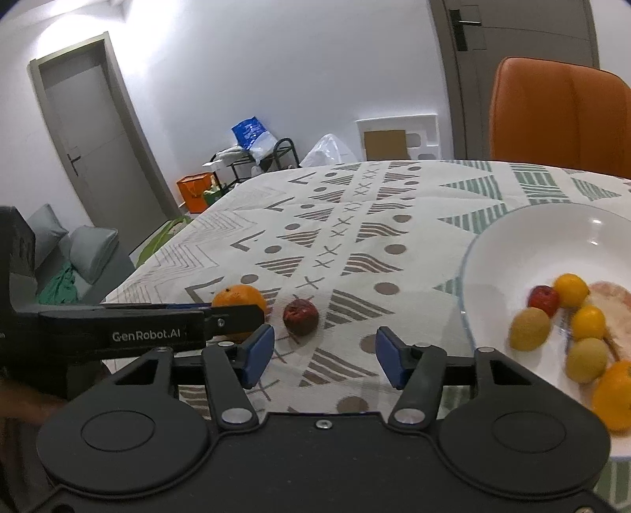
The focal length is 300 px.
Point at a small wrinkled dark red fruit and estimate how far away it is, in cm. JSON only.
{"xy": [301, 317], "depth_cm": 20.0}
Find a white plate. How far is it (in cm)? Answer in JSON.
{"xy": [535, 244], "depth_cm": 18.5}
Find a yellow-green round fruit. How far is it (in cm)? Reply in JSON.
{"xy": [531, 326], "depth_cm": 13.2}
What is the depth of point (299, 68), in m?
1.469
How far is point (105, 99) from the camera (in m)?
1.748
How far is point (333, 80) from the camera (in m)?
1.454
